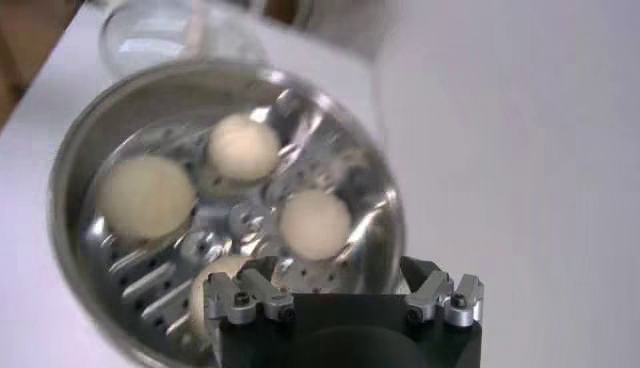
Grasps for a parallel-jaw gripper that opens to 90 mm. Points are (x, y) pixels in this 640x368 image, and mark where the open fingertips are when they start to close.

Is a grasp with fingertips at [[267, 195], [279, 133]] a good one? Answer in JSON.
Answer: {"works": false, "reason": "slips"}

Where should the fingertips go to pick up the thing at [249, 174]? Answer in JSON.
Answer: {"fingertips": [[202, 136], [281, 167]]}

